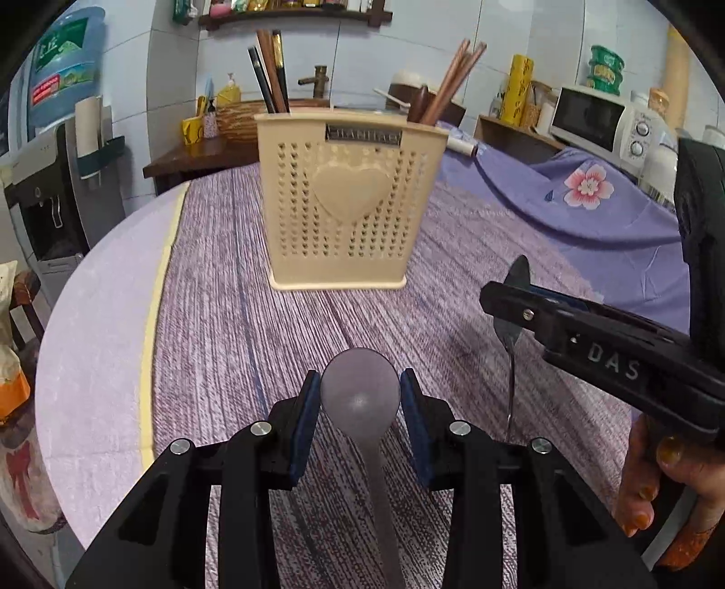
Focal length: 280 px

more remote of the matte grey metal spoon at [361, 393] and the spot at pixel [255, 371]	spot at pixel [255, 371]
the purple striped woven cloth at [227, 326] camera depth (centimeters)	21.1
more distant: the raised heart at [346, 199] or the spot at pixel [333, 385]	raised heart at [346, 199]
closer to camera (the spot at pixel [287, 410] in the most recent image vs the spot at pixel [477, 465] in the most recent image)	spot at pixel [477, 465] in the most recent image
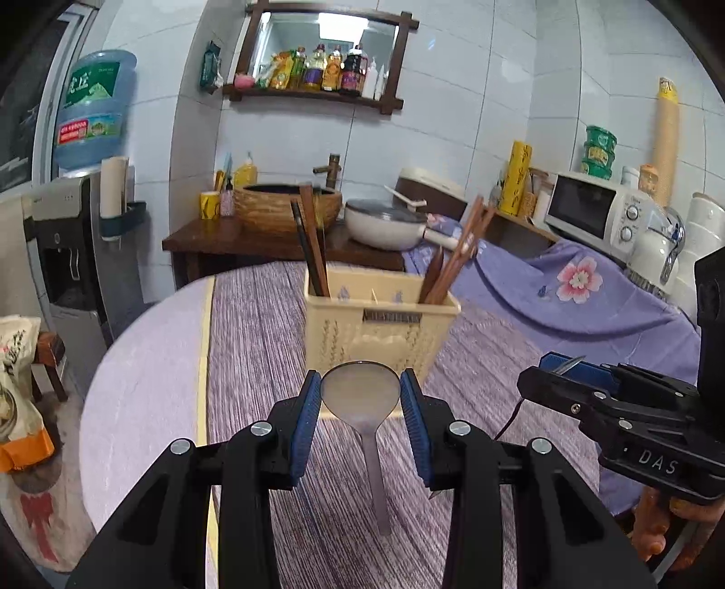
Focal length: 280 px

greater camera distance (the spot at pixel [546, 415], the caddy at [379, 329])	spot at pixel [546, 415]
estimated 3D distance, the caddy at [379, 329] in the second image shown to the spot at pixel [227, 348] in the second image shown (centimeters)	24.7
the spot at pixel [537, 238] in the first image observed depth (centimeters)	43.3
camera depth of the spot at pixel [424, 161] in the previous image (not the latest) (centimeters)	18.3
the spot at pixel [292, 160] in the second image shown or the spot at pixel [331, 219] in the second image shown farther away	spot at pixel [292, 160] in the second image shown
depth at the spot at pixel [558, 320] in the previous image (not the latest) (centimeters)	8.0
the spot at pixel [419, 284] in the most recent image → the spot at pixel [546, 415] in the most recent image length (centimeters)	29.1
